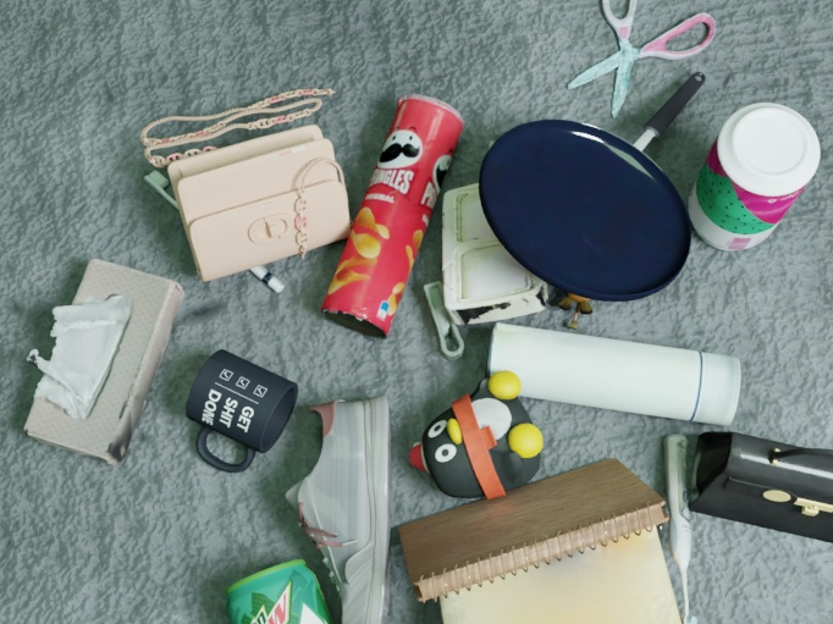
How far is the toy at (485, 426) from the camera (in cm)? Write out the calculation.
Edge pixels: (409, 463), (521, 383)
True size across the view ≈ 12.3 cm
Size in pixels = √((521 − 409)² + (463 − 383)²) = 138 px
Focal length ≈ 1120 px
Depth = focal length × true size ÷ size in pixels = 1120 × 12.3 ÷ 138 = 99.8 cm
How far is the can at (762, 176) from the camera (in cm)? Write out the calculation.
Edge pixels: (797, 111), (708, 244)
True size across the view ≈ 14.8 cm
Size in pixels = √((797 − 708)² + (244 − 111)²) = 160 px
Depth = focal length × true size ÷ size in pixels = 1120 × 14.8 ÷ 160 = 103.6 cm
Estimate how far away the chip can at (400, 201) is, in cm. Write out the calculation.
Edge pixels: (435, 100), (352, 329)
True size across the view ≈ 23.5 cm
Size in pixels = √((435 − 352)² + (329 − 100)²) = 244 px
Depth = focal length × true size ÷ size in pixels = 1120 × 23.5 ÷ 244 = 107.9 cm
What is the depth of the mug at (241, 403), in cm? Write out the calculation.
Edge pixels: (260, 366), (210, 465)
True size across the view ≈ 10.2 cm
Size in pixels = √((260 − 210)² + (465 − 366)²) = 111 px
Depth = focal length × true size ÷ size in pixels = 1120 × 10.2 ÷ 111 = 102.9 cm
